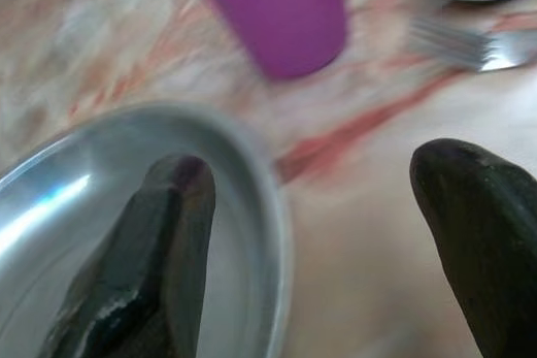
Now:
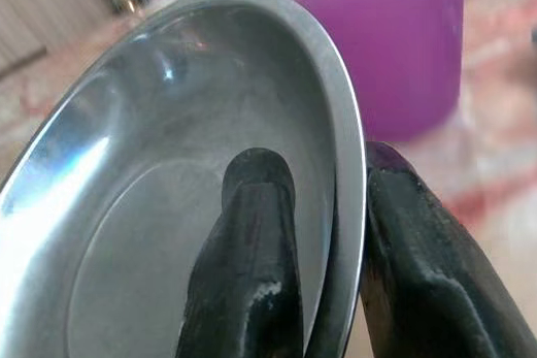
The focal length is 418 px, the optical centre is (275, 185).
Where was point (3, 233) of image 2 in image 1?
out of view
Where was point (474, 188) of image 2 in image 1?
[353, 116]
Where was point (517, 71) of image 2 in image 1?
[407, 2]
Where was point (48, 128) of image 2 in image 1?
out of view
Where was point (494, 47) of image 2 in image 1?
out of view
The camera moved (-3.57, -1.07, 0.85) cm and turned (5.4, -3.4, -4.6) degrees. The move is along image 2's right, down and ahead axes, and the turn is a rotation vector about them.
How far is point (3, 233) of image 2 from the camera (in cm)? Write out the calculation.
Same point in image 1: out of view, so can't triangulate
Depth by eye: about 19.3 cm
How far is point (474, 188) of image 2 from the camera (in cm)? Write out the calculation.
Same point in image 1: (353, 116)
Lens distortion: small
With the camera's turn undone = (353, 116) rotated by (-5.4, 3.4, 4.6) degrees = (382, 163)
Disparity in x = 382 - 474 = -92 px
Pixels from centre = 382 - 275 = 107 px
Depth = (focal length * move right - pixels from centre * move ahead) / disparity = (418 * (-3.57) - 107 * 0.85) / (-92) = (-1492.26 - 90.95) / (-92) = -1583.21 / (-92) = 17.2 cm
